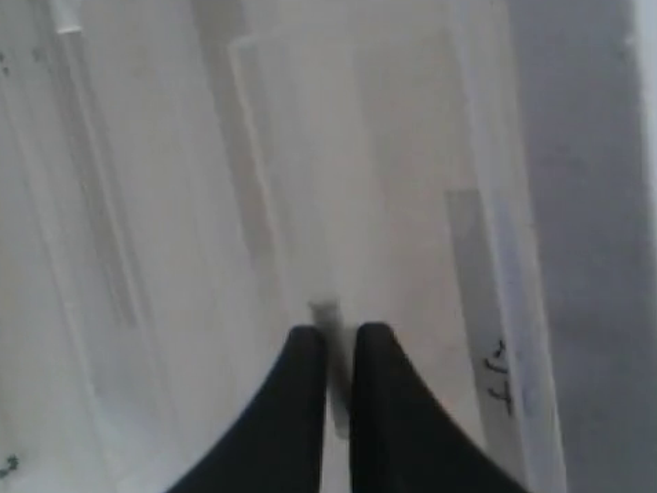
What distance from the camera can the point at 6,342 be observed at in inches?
10.30

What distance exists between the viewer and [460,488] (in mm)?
72

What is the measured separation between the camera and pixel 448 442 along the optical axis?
0.082m

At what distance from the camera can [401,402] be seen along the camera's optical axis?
0.299 ft

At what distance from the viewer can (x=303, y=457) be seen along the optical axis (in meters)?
0.079

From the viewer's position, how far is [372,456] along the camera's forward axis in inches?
3.10

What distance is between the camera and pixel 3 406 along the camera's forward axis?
26.4 cm

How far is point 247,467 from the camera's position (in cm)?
7.6

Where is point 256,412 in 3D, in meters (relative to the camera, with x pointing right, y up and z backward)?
(-0.009, -0.021, -0.089)

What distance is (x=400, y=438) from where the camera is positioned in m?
0.083
